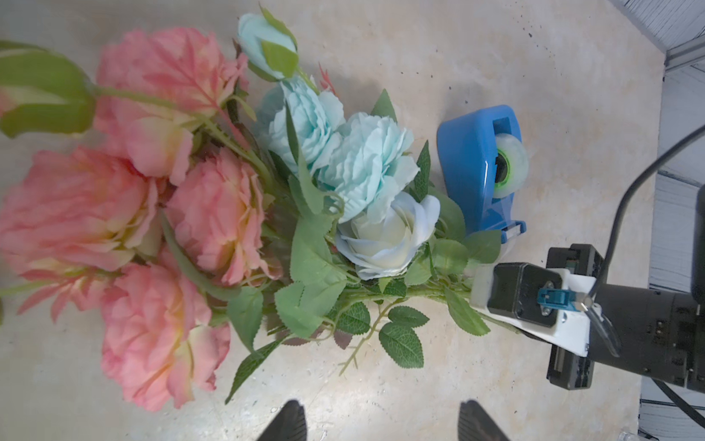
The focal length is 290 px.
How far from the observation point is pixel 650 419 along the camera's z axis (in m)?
0.50

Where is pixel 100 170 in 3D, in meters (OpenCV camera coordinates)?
(-0.091, -0.016, 0.112)

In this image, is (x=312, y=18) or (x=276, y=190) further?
(x=312, y=18)

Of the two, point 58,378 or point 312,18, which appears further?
point 312,18

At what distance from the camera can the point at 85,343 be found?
0.523ft

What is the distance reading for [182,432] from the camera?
0.18 meters

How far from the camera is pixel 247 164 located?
13.4cm

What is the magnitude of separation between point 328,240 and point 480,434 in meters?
0.10

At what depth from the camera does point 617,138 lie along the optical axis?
43.8 centimetres

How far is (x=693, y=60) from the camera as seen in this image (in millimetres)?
507

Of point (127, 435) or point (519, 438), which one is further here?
point (519, 438)

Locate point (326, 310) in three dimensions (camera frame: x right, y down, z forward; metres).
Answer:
(-0.014, 0.045, 0.151)

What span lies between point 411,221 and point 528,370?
0.31 m

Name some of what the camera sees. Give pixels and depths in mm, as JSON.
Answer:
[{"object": "pink blooms", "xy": [132, 225], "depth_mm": 116}]

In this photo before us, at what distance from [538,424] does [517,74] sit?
1.341ft

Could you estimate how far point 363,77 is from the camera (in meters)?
0.24

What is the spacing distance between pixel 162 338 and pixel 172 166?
65 millimetres

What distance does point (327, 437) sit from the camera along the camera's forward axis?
0.718 feet
